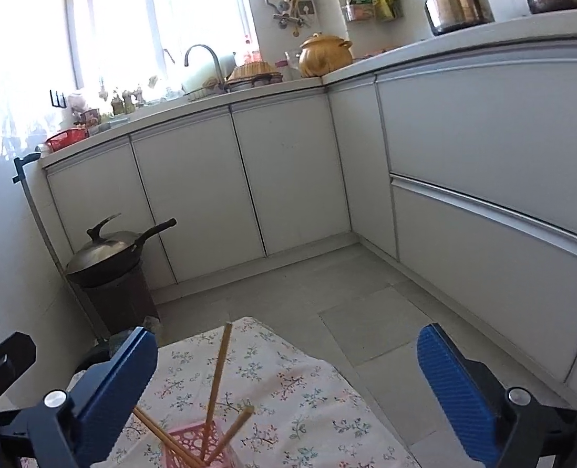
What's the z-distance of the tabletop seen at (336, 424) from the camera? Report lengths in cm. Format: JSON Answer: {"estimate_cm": 39.4}
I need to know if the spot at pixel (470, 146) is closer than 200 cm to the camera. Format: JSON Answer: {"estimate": true}
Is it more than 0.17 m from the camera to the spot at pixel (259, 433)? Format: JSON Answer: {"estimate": true}
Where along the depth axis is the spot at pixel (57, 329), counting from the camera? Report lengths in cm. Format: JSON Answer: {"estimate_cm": 86.7}
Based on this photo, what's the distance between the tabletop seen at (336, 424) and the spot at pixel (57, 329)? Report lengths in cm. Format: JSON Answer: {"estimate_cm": 98.1}
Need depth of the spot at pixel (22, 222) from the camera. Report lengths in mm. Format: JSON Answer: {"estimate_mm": 825}
